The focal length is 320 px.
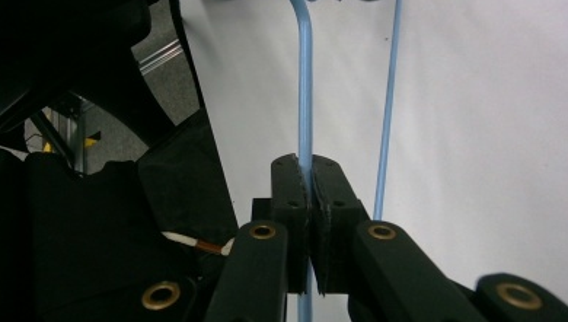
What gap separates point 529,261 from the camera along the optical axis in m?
0.174

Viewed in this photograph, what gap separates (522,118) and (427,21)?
10.6 cm

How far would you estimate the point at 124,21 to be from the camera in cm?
36.9

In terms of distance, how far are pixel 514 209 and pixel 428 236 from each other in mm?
50

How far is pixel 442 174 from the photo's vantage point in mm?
206

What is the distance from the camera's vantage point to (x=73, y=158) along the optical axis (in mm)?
1373

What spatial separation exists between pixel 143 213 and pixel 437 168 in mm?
298

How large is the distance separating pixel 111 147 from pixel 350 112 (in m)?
1.346

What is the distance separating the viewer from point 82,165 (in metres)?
1.337

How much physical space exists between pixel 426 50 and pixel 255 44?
0.153 m

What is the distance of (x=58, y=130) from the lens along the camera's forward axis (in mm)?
1477

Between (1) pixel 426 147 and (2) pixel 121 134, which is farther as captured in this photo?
(2) pixel 121 134

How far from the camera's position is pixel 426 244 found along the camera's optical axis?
0.193 metres

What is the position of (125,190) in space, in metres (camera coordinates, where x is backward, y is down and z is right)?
(-0.370, 0.035, -0.188)

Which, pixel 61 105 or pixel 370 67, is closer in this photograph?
pixel 370 67

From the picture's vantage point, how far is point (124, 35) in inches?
14.37

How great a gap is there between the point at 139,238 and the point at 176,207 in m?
0.056

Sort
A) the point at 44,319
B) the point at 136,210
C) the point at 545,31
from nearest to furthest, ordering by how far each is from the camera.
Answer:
the point at 545,31 < the point at 44,319 < the point at 136,210

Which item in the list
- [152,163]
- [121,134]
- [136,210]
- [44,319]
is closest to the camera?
[44,319]

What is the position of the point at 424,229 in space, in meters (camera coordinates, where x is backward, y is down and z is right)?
(-0.196, 0.042, 0.086)

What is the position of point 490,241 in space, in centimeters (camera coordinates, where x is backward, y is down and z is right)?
(-18.3, 4.6, 11.8)

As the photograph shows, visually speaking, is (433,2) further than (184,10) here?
No

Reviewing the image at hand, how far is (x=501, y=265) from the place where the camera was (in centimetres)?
17.7
